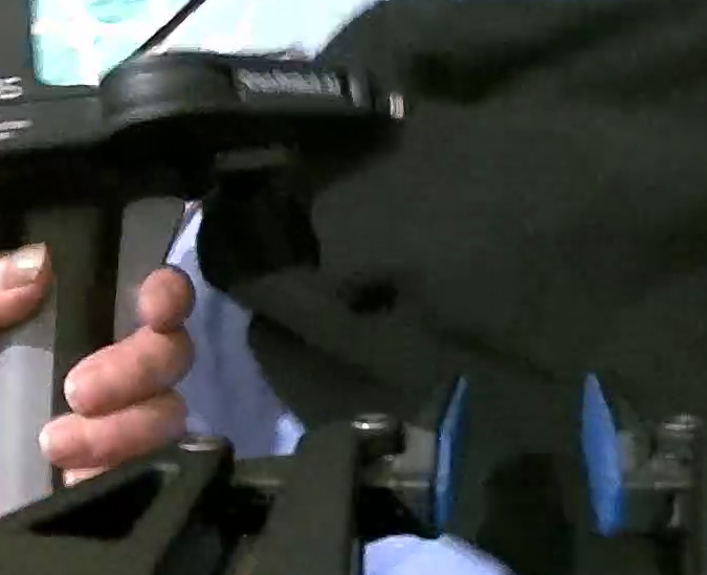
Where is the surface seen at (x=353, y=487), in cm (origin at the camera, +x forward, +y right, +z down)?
(8.3, -0.1, 2.2)

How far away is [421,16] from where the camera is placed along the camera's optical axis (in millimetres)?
226

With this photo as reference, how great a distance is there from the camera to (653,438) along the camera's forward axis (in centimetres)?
9.4

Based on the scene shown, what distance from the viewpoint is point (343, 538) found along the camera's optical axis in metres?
0.072

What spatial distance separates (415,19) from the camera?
0.227 metres

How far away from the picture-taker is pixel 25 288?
212 millimetres

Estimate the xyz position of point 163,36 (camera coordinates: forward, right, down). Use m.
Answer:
(0.710, -0.191, -0.235)

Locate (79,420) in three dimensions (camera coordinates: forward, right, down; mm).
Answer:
(213, -80, 39)

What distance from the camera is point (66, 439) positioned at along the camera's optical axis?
0.687 feet

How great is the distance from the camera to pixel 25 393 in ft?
0.705

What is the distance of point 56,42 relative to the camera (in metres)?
0.680

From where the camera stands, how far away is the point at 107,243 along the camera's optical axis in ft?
0.732
